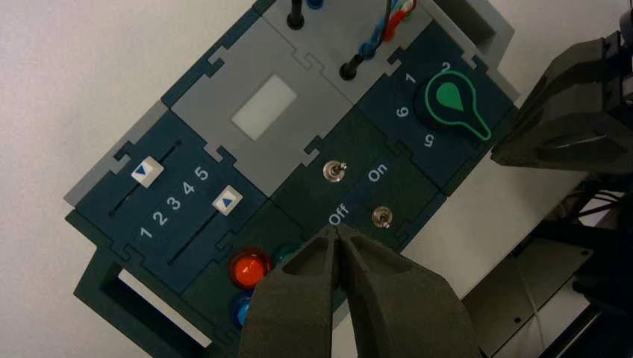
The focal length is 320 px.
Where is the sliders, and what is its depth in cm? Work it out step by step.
Pixel: (148, 171)
Edges: (138, 182), (156, 161)
Size in the image = sqrt((156 - 138)^2 + (182 - 161)^2) = 28 px
Physical size: about 1.9 cm
Depth = focal length * physical size / size in the image = 320 * 1.9 / 28 = 21.7 cm
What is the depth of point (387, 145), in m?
0.26
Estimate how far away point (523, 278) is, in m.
0.51
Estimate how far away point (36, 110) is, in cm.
30.4
